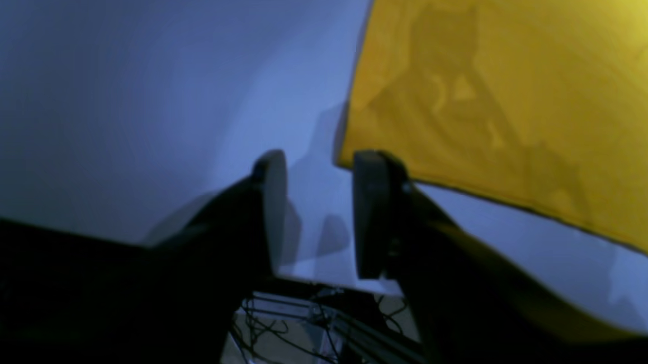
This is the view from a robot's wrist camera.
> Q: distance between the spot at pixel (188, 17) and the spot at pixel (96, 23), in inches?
1.7
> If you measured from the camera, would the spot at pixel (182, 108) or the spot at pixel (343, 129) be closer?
spot at pixel (182, 108)
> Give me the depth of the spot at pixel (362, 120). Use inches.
7.2
